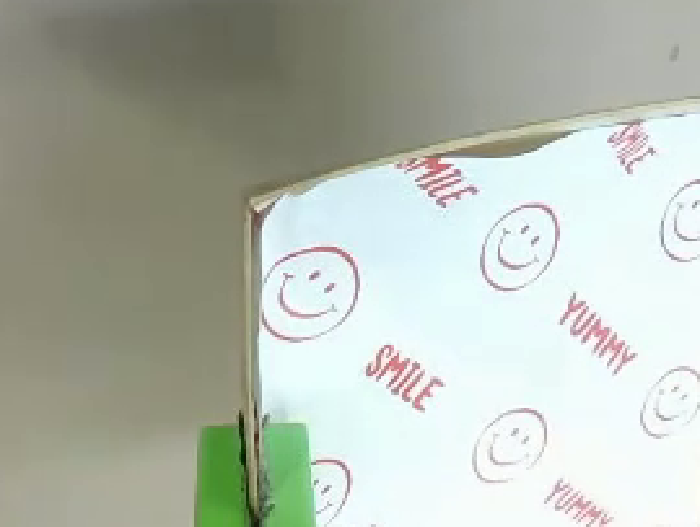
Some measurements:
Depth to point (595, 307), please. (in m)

Its depth is about 0.18 m.

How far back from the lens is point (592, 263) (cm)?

Roughly 18 cm.

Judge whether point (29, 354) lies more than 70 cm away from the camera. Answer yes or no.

No.

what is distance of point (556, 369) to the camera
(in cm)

Maybe 18 cm.

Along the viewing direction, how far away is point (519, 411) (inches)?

Roughly 7 in from the viewpoint.

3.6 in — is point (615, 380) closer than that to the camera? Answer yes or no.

No.

